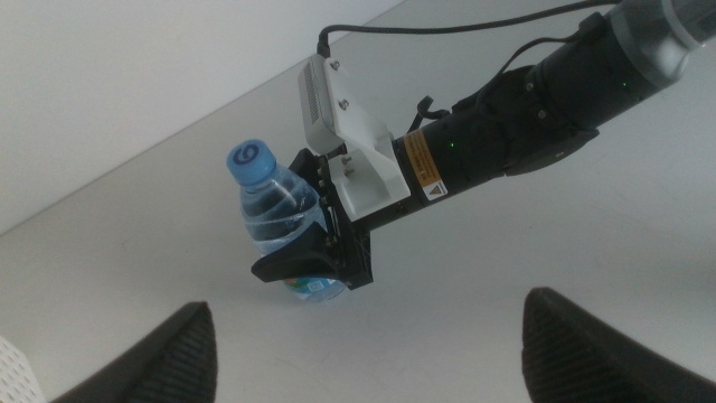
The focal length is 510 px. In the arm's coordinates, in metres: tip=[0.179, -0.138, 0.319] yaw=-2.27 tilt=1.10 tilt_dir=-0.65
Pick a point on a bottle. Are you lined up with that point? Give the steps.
Bottle: at (269, 202)
Where the gripper would land if lowered vertically: below the image
Error right in the image ≈ -0.081 m
Error up in the image ≈ 0.184 m
Image right, in the arm's axes = (cos(yaw), sin(yaw)) = (cos(-2.27), sin(-2.27)) = (-0.644, -0.765)
Image up, in the arm's axes = (-sin(yaw), cos(yaw)) = (0.765, -0.644)
Move = error right × image right + error up × image up = -0.081 × (-0.644, -0.765) + 0.184 × (0.765, -0.644) = (0.193, -0.057) m
New position = tip + move = (0.179, -0.138) + (0.193, -0.057) = (0.372, -0.195) m
Distance to move = √(0.193² + (-0.057)²) = 0.201 m
Lined up (within 0.02 m)? 0.201 ≥ 0.02, so no
